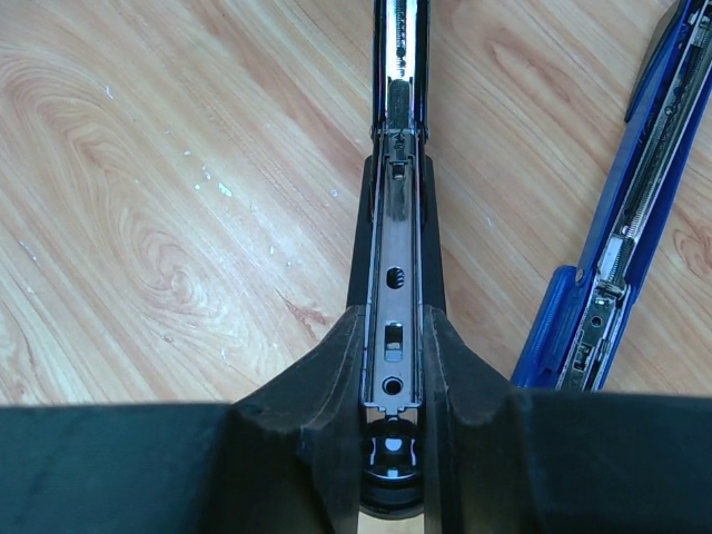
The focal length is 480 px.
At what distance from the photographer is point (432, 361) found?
107 millimetres

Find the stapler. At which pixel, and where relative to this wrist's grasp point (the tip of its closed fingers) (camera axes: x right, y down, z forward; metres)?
(396,189), offset (0.008, -0.043, 0.007)

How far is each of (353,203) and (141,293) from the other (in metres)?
0.11

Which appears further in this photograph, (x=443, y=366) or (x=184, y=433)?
(x=443, y=366)

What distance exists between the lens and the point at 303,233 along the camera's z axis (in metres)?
0.23

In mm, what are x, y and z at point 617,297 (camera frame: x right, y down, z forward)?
(107, 12, 186)

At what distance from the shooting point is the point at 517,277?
21.8cm

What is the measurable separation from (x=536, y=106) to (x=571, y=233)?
63 millimetres

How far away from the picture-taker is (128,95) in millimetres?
247

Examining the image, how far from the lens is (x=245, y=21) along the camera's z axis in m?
0.24

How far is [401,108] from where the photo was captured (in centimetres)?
17.3

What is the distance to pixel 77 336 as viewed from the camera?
24.0 centimetres

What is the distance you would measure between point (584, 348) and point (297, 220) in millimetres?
140

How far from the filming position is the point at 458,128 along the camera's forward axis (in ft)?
0.74

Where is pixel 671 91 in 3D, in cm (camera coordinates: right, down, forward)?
(13.3, -7.4, 19.0)

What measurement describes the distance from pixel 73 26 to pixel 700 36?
0.30 meters

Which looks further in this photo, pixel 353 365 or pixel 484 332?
pixel 484 332

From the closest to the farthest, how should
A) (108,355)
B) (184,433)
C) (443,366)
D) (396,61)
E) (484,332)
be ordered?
1. (184,433)
2. (443,366)
3. (396,61)
4. (484,332)
5. (108,355)
